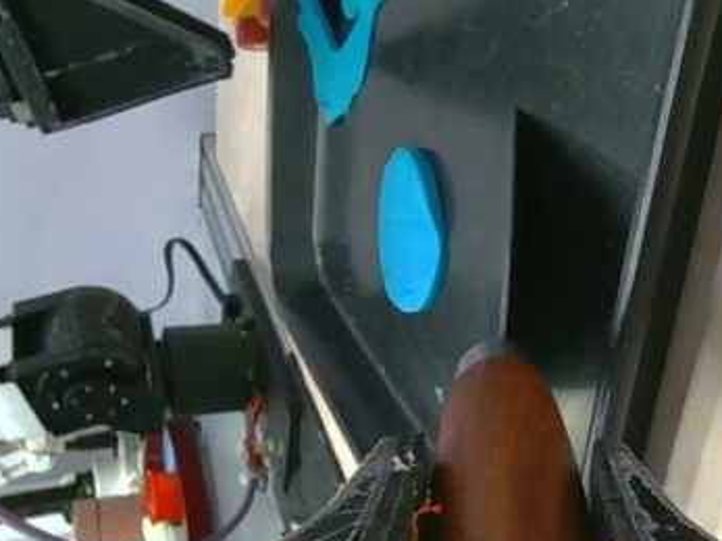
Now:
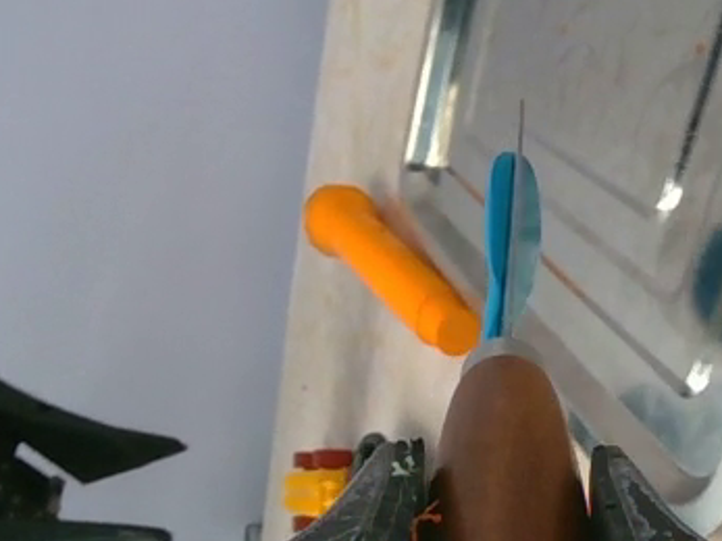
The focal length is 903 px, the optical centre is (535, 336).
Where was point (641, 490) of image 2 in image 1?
on the gripper
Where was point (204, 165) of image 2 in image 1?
out of view
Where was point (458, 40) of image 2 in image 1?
out of view
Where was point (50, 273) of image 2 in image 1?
out of view
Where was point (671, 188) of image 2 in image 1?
out of view
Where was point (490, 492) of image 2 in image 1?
moved
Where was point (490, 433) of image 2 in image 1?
moved
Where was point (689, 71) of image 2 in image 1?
out of view
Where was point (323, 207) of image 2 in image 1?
out of view
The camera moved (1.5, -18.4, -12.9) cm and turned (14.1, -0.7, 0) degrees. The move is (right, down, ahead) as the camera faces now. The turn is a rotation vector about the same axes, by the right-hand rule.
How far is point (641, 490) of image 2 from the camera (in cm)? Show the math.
Match in image 1: it moves with the camera, so can't triangulate
Depth ≈ 12.0 cm
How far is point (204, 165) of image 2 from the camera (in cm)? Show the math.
Match in image 1: out of view, so can't triangulate
Depth ≈ 82.6 cm
